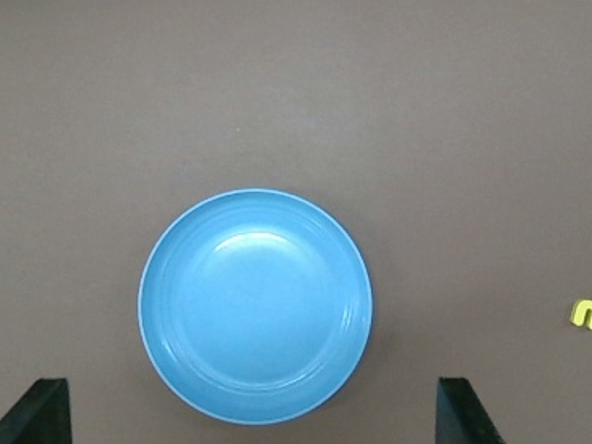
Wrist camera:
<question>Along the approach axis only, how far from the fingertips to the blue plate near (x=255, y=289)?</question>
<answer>37.0 centimetres</answer>
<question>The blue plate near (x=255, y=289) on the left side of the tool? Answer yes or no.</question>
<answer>Yes</answer>
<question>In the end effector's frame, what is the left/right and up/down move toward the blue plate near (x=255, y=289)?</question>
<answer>Left: 2.5 centimetres, down: 8.7 centimetres</answer>
